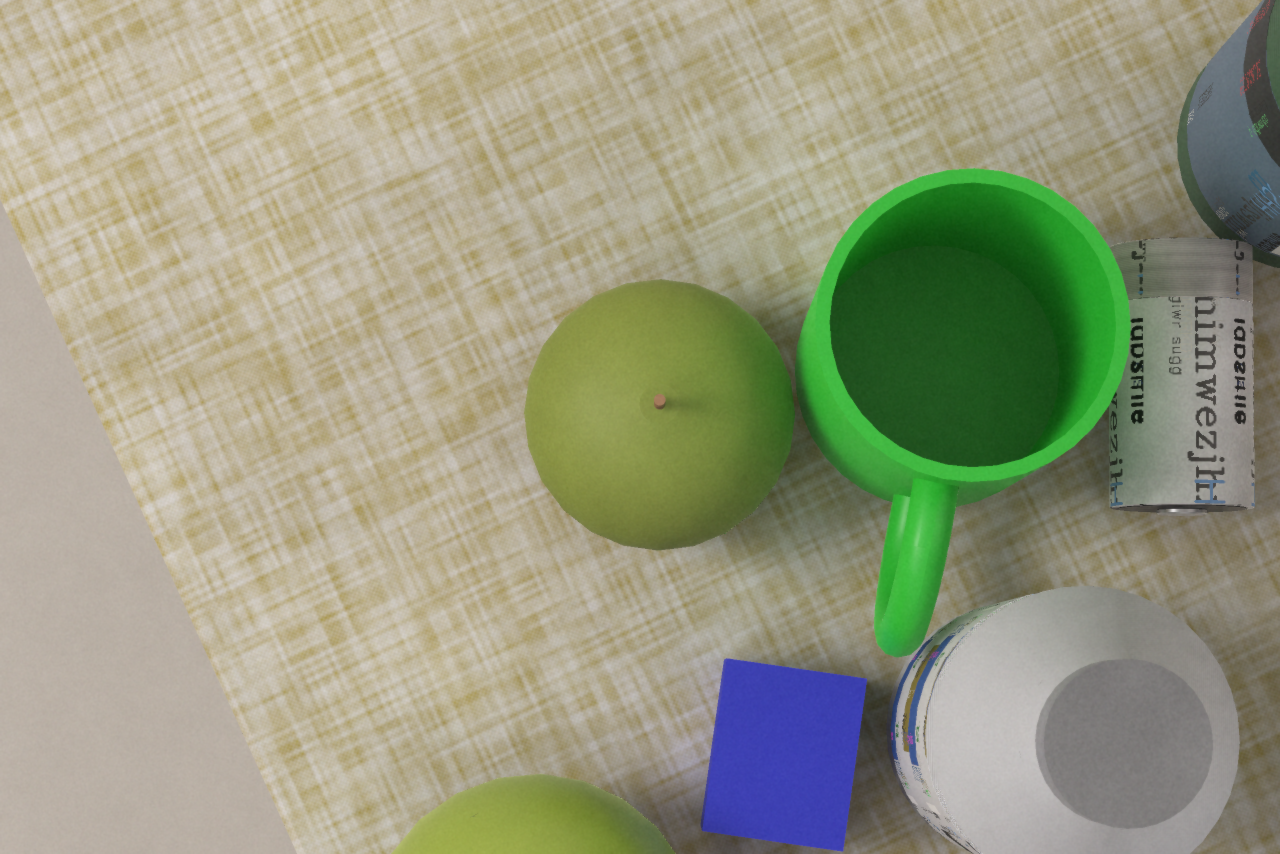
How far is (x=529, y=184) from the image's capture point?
0.763 meters

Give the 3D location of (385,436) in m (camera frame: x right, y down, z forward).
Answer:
(-0.060, 0.002, 0.759)

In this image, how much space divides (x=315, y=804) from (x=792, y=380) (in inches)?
5.90

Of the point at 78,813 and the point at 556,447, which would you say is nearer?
the point at 556,447

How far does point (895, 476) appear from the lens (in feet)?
2.265

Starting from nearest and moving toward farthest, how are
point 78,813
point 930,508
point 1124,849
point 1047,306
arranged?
point 1124,849 < point 930,508 < point 1047,306 < point 78,813

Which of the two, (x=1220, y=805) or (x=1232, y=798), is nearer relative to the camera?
(x=1220, y=805)

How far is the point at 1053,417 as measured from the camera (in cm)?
74.4

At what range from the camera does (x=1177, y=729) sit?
0.569 metres

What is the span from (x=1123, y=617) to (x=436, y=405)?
206mm

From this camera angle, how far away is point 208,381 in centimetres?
76.0

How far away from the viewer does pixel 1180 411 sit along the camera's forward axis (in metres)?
0.725

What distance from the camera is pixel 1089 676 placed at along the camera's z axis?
1.869 feet

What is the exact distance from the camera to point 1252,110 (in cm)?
67.2

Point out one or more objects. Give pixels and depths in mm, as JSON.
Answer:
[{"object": "battery", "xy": [1185, 379], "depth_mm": 726}, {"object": "bottle", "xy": [1065, 728], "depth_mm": 569}]

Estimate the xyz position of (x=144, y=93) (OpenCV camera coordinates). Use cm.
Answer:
(-11.8, -8.0, 76.6)

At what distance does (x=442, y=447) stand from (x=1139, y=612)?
202 millimetres

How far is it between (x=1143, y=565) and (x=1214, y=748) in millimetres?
151
